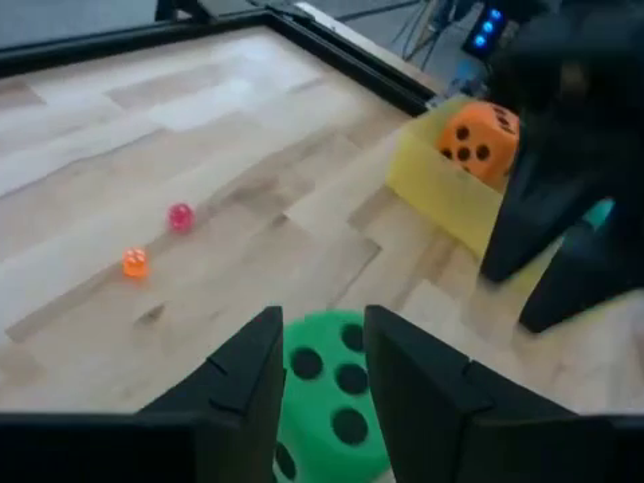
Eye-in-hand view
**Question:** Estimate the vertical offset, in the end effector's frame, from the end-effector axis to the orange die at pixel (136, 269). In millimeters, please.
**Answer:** down 60 mm

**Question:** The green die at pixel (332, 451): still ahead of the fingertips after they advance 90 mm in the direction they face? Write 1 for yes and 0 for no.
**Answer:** 0

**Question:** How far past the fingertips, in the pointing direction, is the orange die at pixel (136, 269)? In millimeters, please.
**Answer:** ~175 mm

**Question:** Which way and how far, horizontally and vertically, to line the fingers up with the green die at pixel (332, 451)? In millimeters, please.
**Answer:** right 9 mm; down 87 mm

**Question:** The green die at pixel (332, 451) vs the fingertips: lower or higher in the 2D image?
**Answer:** lower

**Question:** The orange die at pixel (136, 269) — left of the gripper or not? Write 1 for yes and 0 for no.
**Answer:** 1

